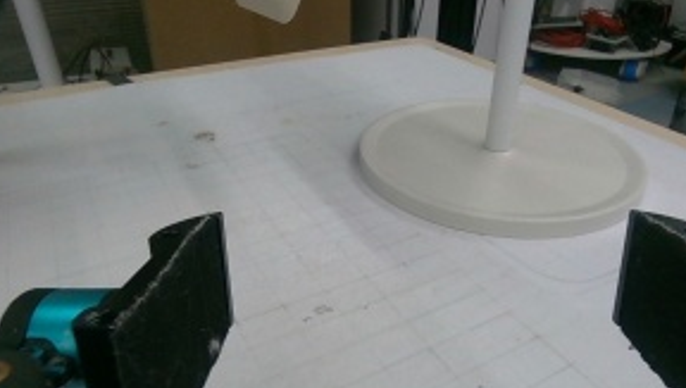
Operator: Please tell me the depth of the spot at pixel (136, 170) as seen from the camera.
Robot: 0.388 m.
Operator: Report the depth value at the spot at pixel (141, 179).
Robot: 0.374 m.
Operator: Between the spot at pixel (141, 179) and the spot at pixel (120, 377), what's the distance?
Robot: 0.331 m.
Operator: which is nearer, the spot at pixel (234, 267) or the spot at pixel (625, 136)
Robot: The spot at pixel (234, 267).
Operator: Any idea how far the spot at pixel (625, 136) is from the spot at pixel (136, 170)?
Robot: 0.393 m.
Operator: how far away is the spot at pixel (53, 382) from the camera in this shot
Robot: 0.069 m.
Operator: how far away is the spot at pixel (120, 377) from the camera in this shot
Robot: 0.065 m.
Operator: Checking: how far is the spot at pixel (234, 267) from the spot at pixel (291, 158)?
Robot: 0.136 m.
